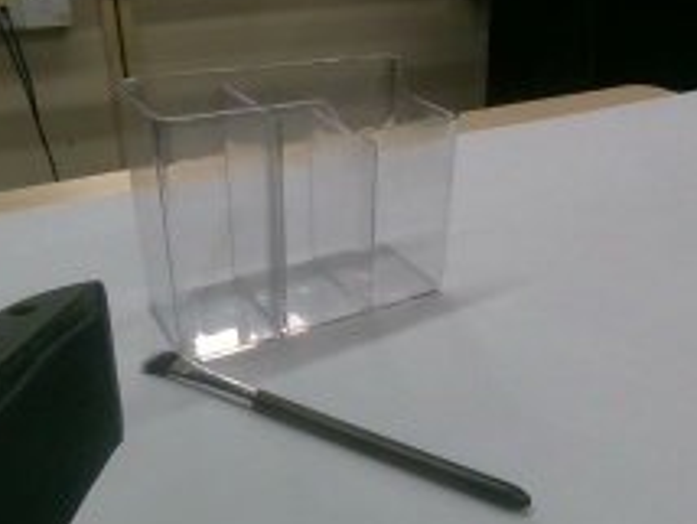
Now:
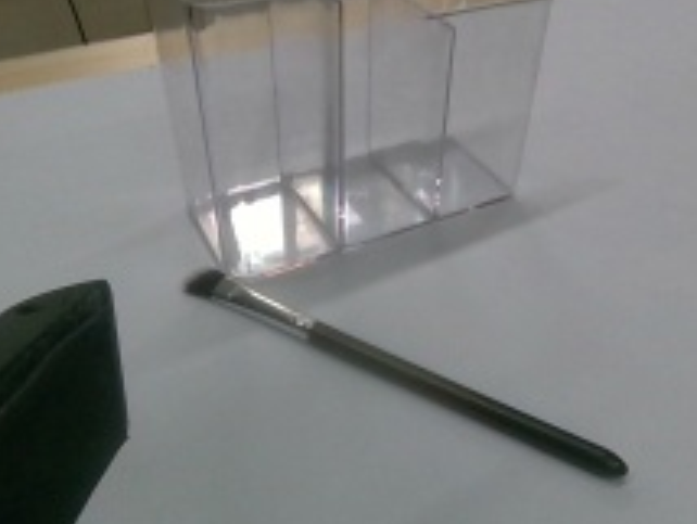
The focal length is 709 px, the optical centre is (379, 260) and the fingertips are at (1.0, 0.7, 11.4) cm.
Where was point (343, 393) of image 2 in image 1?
[282, 449]
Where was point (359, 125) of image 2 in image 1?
[303, 233]
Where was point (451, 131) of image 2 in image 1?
[380, 235]
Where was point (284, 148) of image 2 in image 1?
[235, 245]
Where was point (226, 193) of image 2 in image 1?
[183, 289]
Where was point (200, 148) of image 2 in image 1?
[162, 250]
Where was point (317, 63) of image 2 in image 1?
[263, 179]
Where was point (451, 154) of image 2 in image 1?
[383, 256]
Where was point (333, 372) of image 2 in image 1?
[275, 433]
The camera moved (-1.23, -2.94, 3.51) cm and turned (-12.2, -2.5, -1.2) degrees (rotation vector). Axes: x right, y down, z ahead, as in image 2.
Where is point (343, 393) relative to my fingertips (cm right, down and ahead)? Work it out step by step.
Same point in image 1: (282, 449)
Lens distortion: small
With the camera's turn undone = (282, 449) rotated by (12.2, 2.5, 1.2) degrees = (314, 292)
Disparity in y = 292 - 393 = -101 px
Pixels from centre = 292 - 260 = 32 px
Depth = (focal length × move down - pixels from centre × move ahead) / disparity = (709 × (-2.94) - 32 × 3.51) / (-101) = (-2084.46 - 112.32) / (-101) = -2196.78 / (-101) = 21.8 cm
Right of the camera = (x - centre x) × depth / focal length = (343 - 379) × 21.8 / 709 = -1.1 cm
Down from the camera = (y - centre y) × depth / focal length = (393 - 260) × 21.8 / 709 = 4.1 cm
Offset = (right, down, depth) - fingertips = (-1.1, 4.1, 21.8) - (1.0, 0.7, 11.4) = (-2.1, 3.4, 10.4) cm
Would closing now pinch that exact spot? no
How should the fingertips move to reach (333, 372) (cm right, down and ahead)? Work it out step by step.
Same point in image 1: (275, 433)
Lens distortion: small
With the camera's turn undone = (275, 433) rotated by (12.2, 2.5, 1.2) degrees = (307, 276)
Disparity in y = 276 - 372 = -96 px
Pixels from centre = 276 - 260 = 16 px
Depth = (focal length × move down - pixels from centre × move ahead) / disparity = (709 × (-2.94) - 16 × 3.51) / (-96) = (-2084.46 - 56.16) / (-96) = -2140.62 / (-96) = 22.3 cm
Right of the camera = (x - centre x) × depth / focal length = (333 - 379) × 22.3 / 709 = -1.4 cm
Down from the camera = (y - centre y) × depth / focal length = (372 - 260) × 22.3 / 709 = 3.5 cm
Offset = (right, down, depth) - fingertips = (-1.4, 3.5, 22.3) - (1.0, 0.7, 11.4) = (-2.4, 2.8, 10.9) cm
Would closing now pinch that exact spot? no
